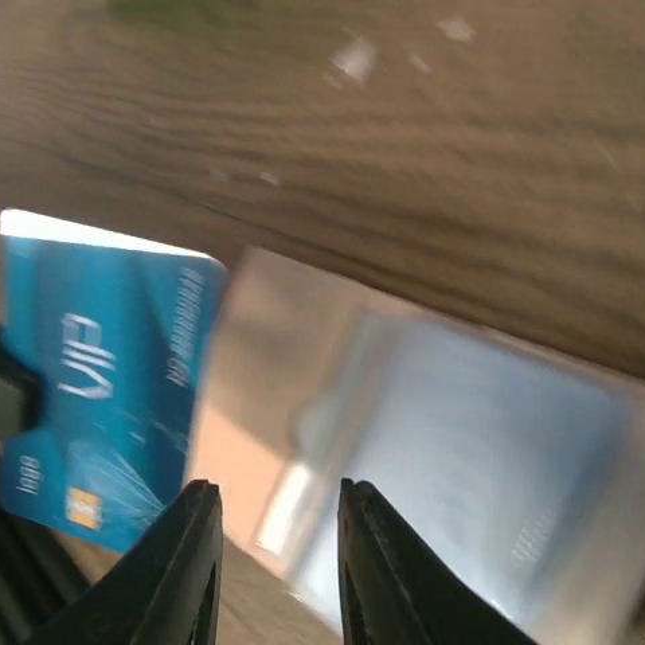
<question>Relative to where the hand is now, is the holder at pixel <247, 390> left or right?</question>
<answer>Left.</answer>
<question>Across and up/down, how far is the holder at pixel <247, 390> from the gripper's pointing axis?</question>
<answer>Left: 0.5 inches, down: 1.6 inches.</answer>
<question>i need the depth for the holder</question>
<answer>About 8.1 inches.</answer>
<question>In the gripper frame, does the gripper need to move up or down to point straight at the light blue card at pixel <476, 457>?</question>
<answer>Down.</answer>
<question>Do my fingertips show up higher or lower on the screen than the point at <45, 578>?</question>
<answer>Higher.</answer>
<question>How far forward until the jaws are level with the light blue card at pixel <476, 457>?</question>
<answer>About 1.7 inches.</answer>
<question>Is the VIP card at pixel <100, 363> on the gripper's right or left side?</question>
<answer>Left.</answer>
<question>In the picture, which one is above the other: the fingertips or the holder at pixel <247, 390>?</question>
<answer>The holder at pixel <247, 390>.</answer>
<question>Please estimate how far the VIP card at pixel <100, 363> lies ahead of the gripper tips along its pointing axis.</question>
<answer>About 1.4 inches.</answer>
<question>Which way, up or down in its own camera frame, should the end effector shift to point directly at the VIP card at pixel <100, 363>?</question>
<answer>Up.</answer>
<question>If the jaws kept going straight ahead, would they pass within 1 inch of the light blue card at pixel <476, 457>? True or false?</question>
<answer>False.</answer>
